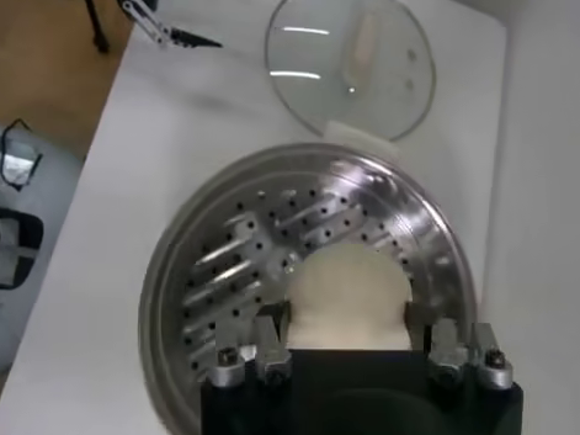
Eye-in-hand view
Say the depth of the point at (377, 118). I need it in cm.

The depth is 64.0 centimetres.

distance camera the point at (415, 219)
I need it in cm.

It's 41.3 centimetres away.

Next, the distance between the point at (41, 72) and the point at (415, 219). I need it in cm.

The distance is about 136.1 centimetres.

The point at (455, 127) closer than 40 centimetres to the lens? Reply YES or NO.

NO

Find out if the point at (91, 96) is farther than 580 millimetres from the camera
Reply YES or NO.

YES

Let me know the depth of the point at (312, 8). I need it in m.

Approximately 0.660 metres.

